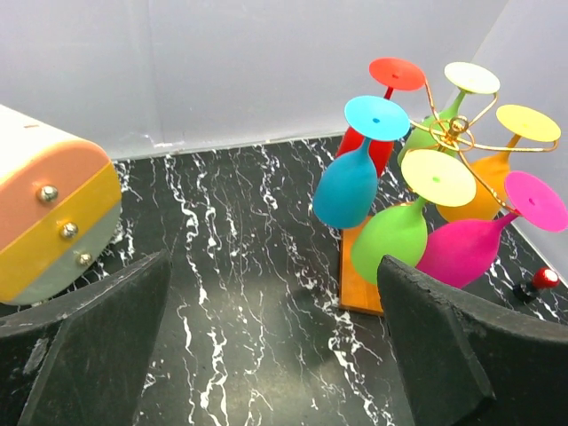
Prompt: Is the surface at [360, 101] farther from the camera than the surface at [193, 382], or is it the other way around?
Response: surface at [193, 382]

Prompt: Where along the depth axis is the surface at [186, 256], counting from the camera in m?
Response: 0.632

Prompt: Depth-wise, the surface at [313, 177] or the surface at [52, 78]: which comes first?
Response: surface at [52, 78]

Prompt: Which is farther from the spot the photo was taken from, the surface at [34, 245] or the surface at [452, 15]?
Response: surface at [452, 15]

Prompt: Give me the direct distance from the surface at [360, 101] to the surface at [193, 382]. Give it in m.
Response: 0.447

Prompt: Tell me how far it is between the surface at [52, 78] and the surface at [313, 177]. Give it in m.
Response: 0.544

